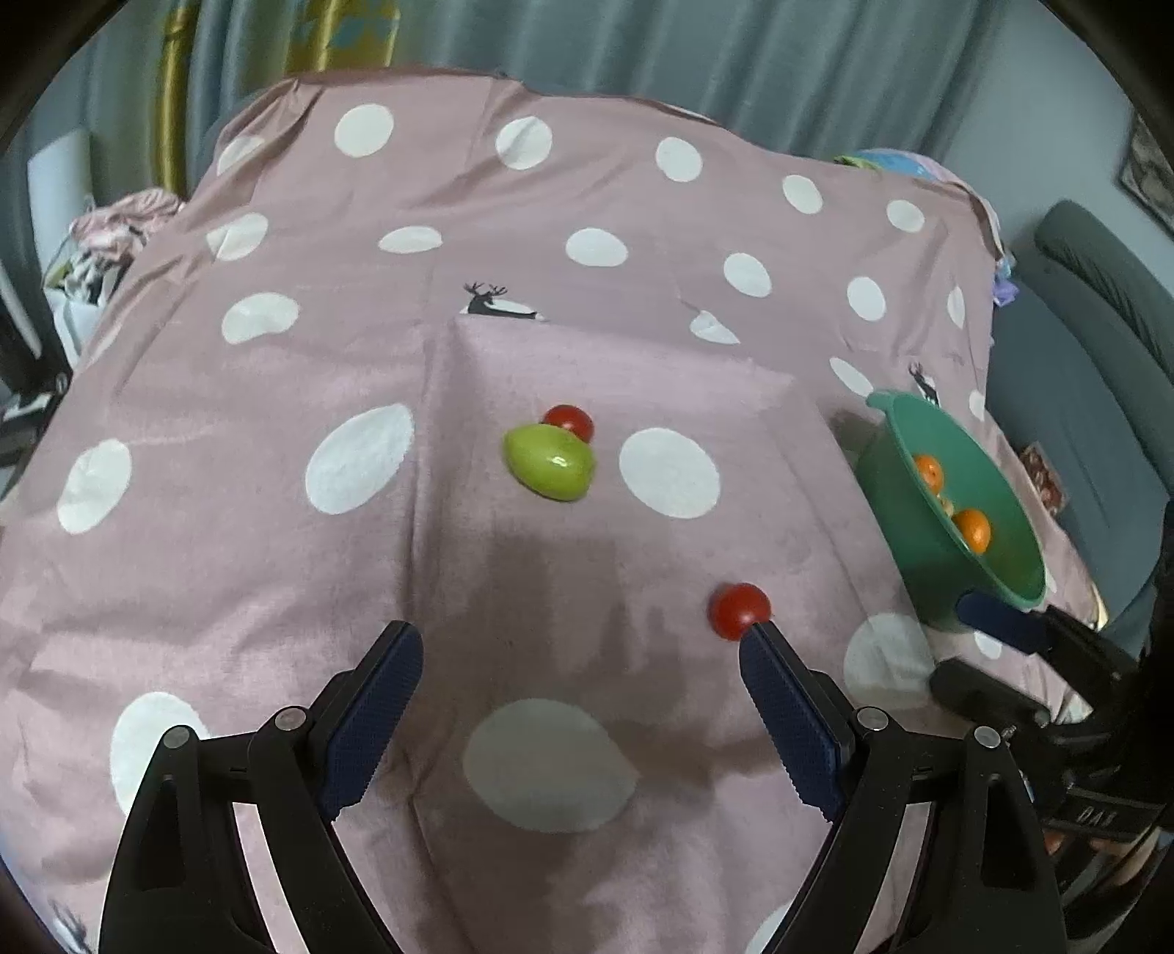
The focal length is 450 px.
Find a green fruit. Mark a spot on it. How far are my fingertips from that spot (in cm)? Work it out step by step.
Where the fingertips would meet: at (582, 619), depth ≈ 13.1 cm
Green fruit: at (548, 459), depth ≈ 22.7 cm
Ahead = object depth − fingertip depth = 22.7 − 13.1 = 9.6 cm
Right of the fingertips ≈ -1.7 cm
Down from the fingertips ≈ -5.6 cm
Total distance = √(ahead² + right² + down²) = √(9.6² + (-1.7)² + (-5.6)²) = 11.2 cm
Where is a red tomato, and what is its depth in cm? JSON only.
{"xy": [739, 604], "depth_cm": 20.7}
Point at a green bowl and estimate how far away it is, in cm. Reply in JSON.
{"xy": [939, 568], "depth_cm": 21.6}
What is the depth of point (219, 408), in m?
0.214
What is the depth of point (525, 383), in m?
0.284
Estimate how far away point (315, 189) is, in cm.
34.9
